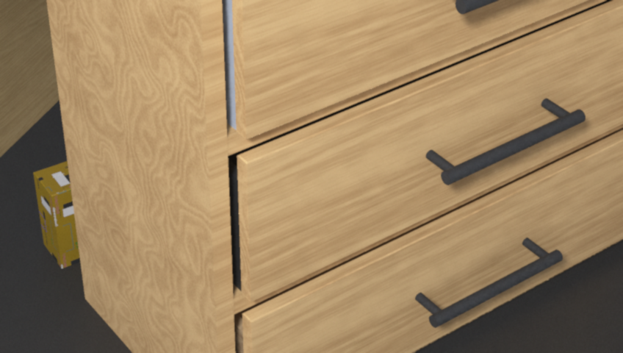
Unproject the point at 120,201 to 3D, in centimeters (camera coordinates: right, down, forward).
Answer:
(-15.0, 1.9, 102.9)

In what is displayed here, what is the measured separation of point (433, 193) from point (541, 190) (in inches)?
5.32

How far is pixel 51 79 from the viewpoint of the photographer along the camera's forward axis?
296.6cm

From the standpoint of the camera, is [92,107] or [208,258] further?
[92,107]

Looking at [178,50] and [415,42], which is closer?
[178,50]

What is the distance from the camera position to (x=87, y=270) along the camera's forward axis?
45.56 inches

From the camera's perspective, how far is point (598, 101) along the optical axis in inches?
43.09

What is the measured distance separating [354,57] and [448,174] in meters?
0.13

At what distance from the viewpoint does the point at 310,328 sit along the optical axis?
3.312ft

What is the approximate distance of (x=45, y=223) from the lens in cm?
122.1

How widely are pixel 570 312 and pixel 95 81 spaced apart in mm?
483

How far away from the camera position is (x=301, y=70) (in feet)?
2.83

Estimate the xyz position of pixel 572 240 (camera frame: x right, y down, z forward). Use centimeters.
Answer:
(23.6, 5.7, 118.3)

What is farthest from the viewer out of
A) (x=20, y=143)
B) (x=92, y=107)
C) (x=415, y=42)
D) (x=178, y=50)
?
(x=20, y=143)

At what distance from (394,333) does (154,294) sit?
0.662ft

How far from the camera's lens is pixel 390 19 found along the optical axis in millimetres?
889

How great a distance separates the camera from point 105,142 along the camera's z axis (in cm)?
101.0

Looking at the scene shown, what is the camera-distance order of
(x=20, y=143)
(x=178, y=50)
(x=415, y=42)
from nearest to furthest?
(x=178, y=50) < (x=415, y=42) < (x=20, y=143)

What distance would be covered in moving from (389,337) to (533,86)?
9.37 inches

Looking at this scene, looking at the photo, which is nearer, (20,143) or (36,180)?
(36,180)

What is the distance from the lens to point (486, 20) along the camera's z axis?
952mm

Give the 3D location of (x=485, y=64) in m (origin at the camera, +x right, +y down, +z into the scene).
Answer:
(0.130, -0.084, 0.977)

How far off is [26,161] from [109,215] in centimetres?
32.9
